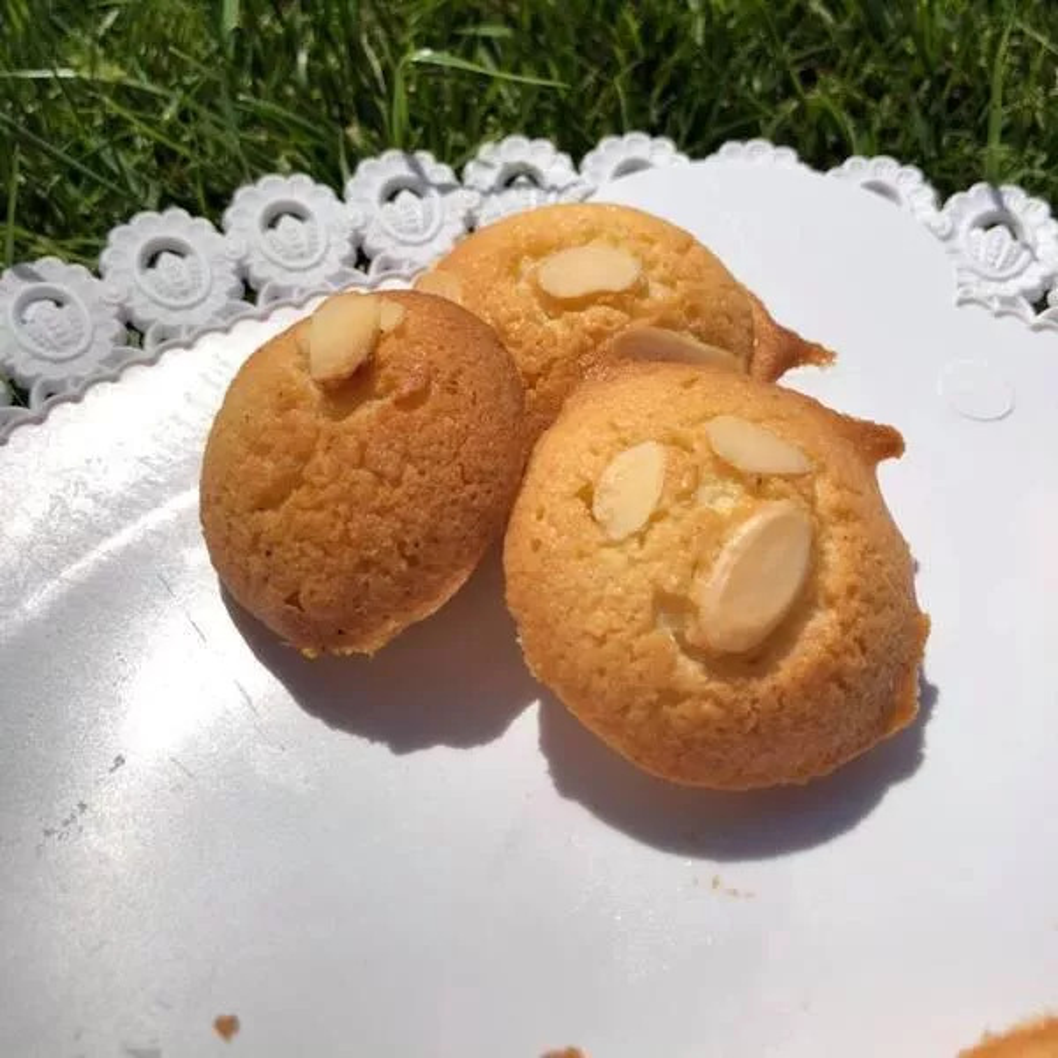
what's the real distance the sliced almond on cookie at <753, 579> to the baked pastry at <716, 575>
5mm
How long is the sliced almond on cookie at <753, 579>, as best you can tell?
22mm
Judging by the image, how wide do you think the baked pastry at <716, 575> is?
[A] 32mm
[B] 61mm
B
